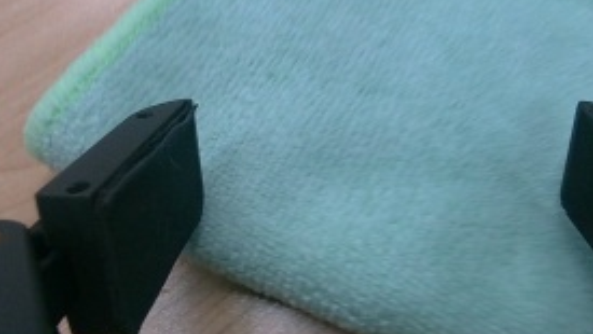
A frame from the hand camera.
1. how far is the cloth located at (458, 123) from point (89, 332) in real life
Around 3.1 inches, point to point.
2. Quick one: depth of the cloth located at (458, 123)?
Depth: 4.0 inches.
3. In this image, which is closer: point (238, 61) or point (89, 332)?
Closer: point (89, 332)
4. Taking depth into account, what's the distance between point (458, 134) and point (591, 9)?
About 2.4 inches.
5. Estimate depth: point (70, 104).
Roughly 4.4 inches from the viewpoint.
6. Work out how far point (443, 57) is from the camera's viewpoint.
Somewhere near 4.4 inches.
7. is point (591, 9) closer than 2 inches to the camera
no
